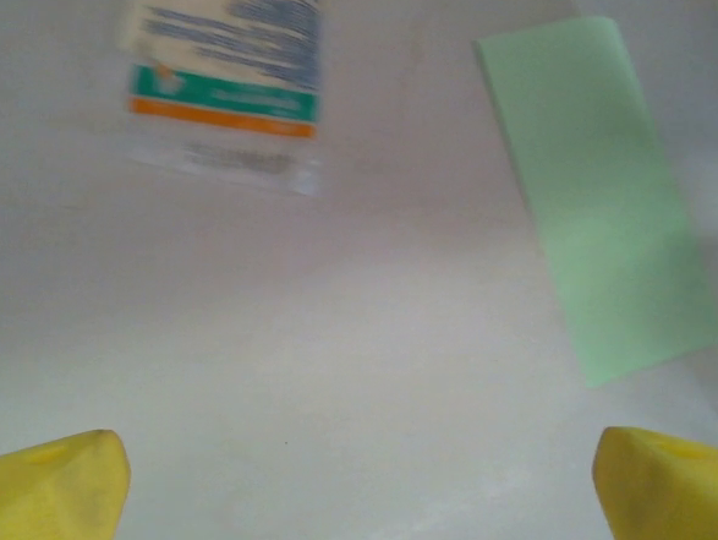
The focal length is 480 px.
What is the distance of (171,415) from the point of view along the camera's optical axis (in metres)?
0.192

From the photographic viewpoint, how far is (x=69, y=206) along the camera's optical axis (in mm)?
194

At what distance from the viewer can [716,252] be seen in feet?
0.961

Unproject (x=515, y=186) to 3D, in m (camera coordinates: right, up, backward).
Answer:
(0.084, 0.044, -0.259)

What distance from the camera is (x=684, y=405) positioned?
0.874 feet

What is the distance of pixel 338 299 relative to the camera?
0.721 feet

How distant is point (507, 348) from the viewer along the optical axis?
241 millimetres

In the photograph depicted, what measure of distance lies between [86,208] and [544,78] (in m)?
0.249

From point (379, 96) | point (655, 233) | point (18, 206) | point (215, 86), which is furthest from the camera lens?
point (655, 233)

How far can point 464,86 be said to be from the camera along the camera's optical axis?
26.0 cm

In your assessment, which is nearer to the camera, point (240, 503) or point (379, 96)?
point (240, 503)

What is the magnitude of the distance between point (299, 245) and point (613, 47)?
236 millimetres

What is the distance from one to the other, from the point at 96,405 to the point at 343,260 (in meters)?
0.118

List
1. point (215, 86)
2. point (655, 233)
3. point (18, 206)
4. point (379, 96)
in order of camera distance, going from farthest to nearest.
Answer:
point (655, 233)
point (379, 96)
point (215, 86)
point (18, 206)

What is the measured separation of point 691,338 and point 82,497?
30.9cm

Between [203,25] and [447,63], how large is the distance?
0.411 feet

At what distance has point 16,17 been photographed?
0.200m

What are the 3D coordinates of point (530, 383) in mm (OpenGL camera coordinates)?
(86, -57, -241)

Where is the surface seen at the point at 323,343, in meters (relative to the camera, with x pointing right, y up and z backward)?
(-0.016, -0.033, -0.215)

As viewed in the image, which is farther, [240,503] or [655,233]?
[655,233]

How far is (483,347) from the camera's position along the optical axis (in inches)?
9.33

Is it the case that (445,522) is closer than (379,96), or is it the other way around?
(445,522)

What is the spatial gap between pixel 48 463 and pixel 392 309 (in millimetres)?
165
